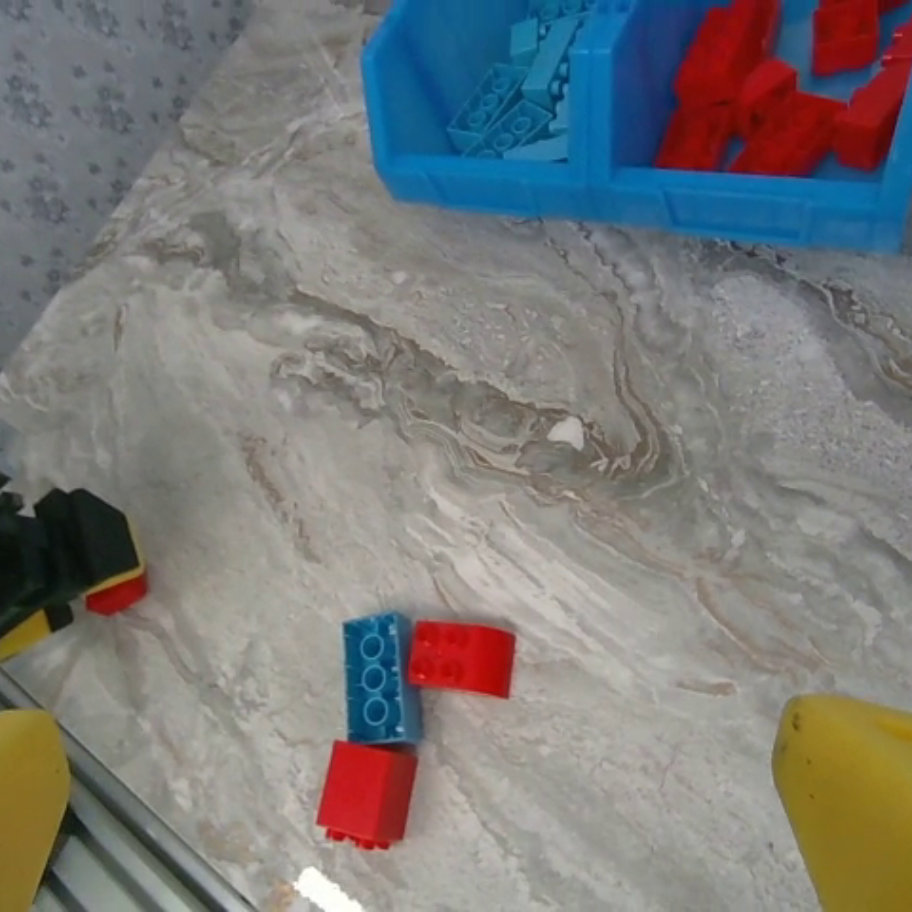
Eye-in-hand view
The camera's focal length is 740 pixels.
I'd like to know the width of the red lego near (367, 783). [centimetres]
4.1 centimetres
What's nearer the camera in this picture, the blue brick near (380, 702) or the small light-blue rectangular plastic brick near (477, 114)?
The blue brick
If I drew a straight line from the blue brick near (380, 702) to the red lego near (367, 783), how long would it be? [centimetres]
3.9 centimetres
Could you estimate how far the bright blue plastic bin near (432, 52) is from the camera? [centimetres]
48.4 centimetres
